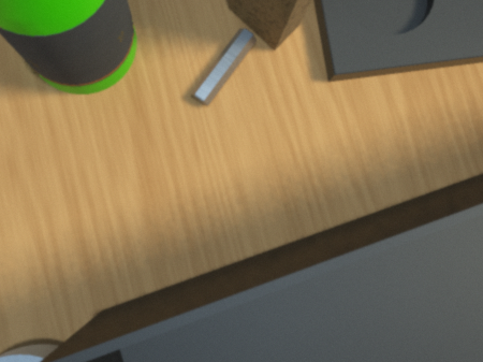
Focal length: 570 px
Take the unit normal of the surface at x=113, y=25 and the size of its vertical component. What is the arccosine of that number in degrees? 90
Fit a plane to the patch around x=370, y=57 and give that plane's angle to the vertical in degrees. 90
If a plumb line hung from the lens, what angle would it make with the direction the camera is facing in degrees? 7
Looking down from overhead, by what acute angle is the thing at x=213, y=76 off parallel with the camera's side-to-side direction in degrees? 55
